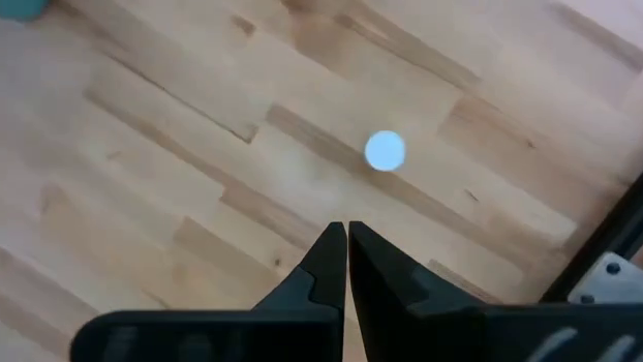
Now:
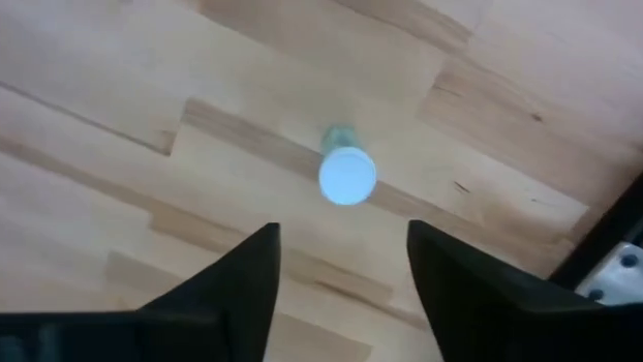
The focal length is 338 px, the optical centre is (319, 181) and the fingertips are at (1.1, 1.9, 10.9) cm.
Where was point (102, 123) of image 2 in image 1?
[208, 114]
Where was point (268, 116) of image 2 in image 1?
[328, 122]
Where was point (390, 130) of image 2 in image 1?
[417, 143]
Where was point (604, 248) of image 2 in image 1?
[591, 258]
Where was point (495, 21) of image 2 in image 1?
[497, 72]
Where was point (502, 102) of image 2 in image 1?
[504, 131]
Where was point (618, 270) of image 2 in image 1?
[604, 276]
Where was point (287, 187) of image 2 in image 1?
[334, 179]
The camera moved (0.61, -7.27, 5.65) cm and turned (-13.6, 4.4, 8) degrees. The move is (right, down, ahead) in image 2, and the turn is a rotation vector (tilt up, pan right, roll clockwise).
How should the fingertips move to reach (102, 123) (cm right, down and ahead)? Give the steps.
Same point in image 1: (208, 114)
Lens distortion: small
Without the rotation = (208, 114) rotated by (13.6, -4.4, -8) degrees = (153, 42)
Parallax in y = 42 - 123 = -81 px
Pixels from centre = 42 - 181 = -139 px
Depth = (focal length * move down - pixels from centre * move ahead) / parallax = (338 * (-7.27) - (-139) * 5.65) / (-81) = (-2457.26 - (-785.35)) / (-81) = -1671.91 / (-81) = 20.6 cm
Right of the camera ~ -13.4 cm
Down from the camera ~ -3.6 cm
Offset = (right, down, depth) - fingertips = (-13.4, -3.6, 20.6) - (1.1, 1.9, 10.9) = (-14.5, -5.5, 9.7) cm
Is that point where the fingertips would close? no
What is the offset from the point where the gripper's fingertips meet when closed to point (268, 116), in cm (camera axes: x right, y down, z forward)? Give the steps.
Same point in image 1: (328, 122)
Lens distortion: small
Without the rotation = (328, 122) rotated by (13.6, -4.4, -8) degrees = (287, 35)
Parallax in y = 35 - 116 = -81 px
Pixels from centre = 35 - 181 = -146 px
Depth = (focal length * move down - pixels from centre * move ahead) / parallax = (338 * (-7.27) - (-146) * 5.65) / (-81) = (-2457.26 - (-824.9)) / (-81) = -1632.36 / (-81) = 20.2 cm
Right of the camera = (x - centre x) * depth / focal length = (268 - 319) * 20.2 / 338 = -3.0 cm
Down from the camera = (y - centre y) * depth / focal length = (116 - 181) * 20.2 / 338 = -3.9 cm
Offset = (right, down, depth) - fingertips = (-3.0, -3.9, 20.2) - (1.1, 1.9, 10.9) = (-4.1, -5.8, 9.3) cm
Is that point where the fingertips would close? no
